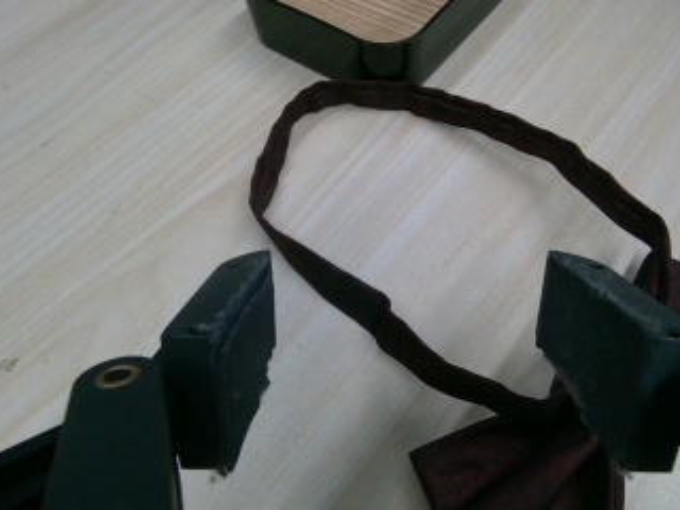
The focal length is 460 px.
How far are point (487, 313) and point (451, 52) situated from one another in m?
0.13

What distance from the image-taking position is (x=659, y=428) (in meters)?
0.07

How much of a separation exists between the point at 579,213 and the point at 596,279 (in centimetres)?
10.2

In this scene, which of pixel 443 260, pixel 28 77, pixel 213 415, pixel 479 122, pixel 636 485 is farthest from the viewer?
pixel 28 77

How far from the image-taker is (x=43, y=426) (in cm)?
15.8

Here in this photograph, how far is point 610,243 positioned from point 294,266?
0.12 meters

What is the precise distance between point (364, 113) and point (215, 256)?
90 mm

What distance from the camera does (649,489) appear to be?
0.12m

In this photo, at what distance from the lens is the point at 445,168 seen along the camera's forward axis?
18.8 centimetres

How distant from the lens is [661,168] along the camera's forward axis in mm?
176

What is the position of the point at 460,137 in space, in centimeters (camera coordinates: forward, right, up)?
(19.4, 5.2, 5.0)

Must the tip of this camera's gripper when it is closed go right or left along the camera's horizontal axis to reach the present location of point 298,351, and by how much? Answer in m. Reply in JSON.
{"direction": "left", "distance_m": 0.030}

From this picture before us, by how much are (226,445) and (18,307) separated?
149mm

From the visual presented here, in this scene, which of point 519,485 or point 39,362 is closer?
point 519,485

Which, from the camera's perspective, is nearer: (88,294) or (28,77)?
(88,294)

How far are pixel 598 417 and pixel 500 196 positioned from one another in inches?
4.52

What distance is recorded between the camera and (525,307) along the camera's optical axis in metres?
0.16

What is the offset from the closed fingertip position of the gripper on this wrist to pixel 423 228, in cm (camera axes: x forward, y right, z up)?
(6.3, 1.6, 1.8)

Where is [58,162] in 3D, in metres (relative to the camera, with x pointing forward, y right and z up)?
(0.213, -0.125, 0.041)

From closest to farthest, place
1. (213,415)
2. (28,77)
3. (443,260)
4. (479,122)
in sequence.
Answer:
(213,415) → (443,260) → (479,122) → (28,77)

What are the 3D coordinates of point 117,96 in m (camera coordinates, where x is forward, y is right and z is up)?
(0.228, -0.107, 0.076)

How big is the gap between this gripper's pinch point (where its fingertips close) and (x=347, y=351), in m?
0.05

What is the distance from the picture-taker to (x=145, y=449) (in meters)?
0.06

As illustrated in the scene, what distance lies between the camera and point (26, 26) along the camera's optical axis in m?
0.26

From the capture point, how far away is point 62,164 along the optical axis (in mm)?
212

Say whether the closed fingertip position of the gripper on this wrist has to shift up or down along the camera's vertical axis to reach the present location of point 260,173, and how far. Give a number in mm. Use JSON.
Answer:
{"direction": "up", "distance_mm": 41}

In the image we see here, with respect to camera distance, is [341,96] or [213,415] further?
[341,96]
